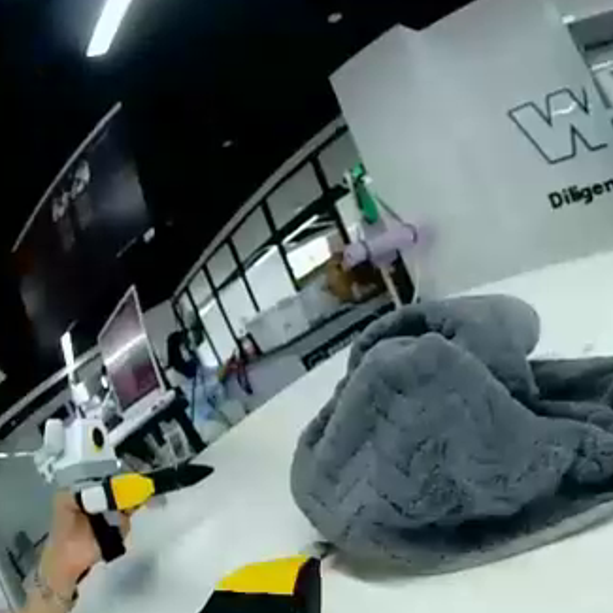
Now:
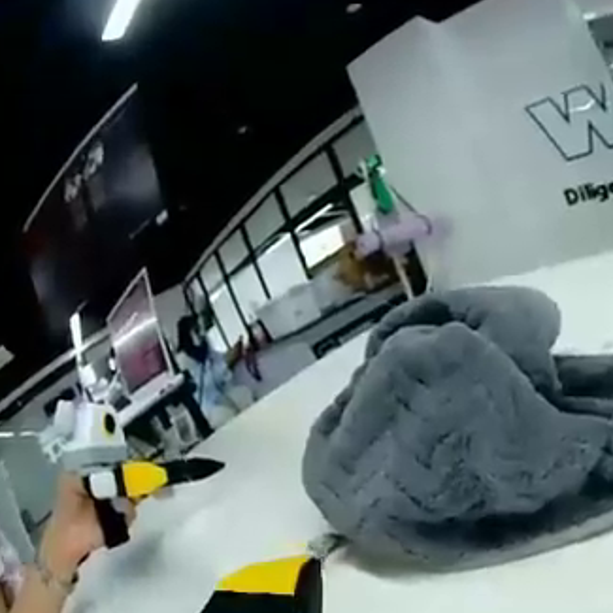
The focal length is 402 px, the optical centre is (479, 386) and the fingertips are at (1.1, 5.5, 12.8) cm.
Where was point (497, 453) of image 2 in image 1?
[472, 459]
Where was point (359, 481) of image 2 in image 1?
[344, 490]
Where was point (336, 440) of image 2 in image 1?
[321, 451]
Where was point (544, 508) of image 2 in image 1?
[520, 510]
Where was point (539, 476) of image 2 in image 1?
[514, 479]
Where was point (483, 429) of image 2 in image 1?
[459, 435]
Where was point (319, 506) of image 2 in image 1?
[308, 515]
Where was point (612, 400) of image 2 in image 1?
[587, 403]
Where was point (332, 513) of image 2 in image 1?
[320, 522]
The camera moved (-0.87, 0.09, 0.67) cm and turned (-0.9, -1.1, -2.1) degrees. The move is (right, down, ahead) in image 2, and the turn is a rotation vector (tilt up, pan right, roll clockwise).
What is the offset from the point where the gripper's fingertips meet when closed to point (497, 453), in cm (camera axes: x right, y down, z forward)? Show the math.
Same point in image 1: (472, 459)
Lens distortion: small
Without the rotation = (472, 459) rotated by (0.9, 1.1, 2.1) degrees = (477, 452)
Shift in x = 477 - 497 = -20 px
Pixels from centre = 477 - 479 = -2 px
Depth = (focal length * move right - pixels from centre * move ahead) / shift = (402 * (-0.87) - (-2) * 0.67) / (-20) = (-349.74 - (-1.34)) / (-20) = -348.4 / (-20) = 17.4 cm
Right of the camera = (x - centre x) * depth / focal length = (497 - 479) * 17.4 / 402 = 0.8 cm
Down from the camera = (y - centre y) * depth / focal length = (453 - 386) * 17.4 / 402 = 2.9 cm
From the fingertips = (right, down, depth) - fingertips = (0.8, 2.9, 17.4) - (1.1, 5.5, 12.8) = (-0.3, -2.6, 4.6) cm
Would closing now pinch that exact spot? no
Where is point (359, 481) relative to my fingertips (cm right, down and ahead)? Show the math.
Same point in image 1: (344, 490)
Lens distortion: too large to triangulate
Depth by eye ≈ 19.7 cm
Right of the camera ≈ -6.2 cm
Down from the camera ≈ 4.9 cm
From the fingertips = (right, down, depth) - fingertips = (-6.2, 4.9, 19.7) - (1.1, 5.5, 12.8) = (-7.3, -0.6, 6.9) cm
Would closing now pinch that exact spot? no
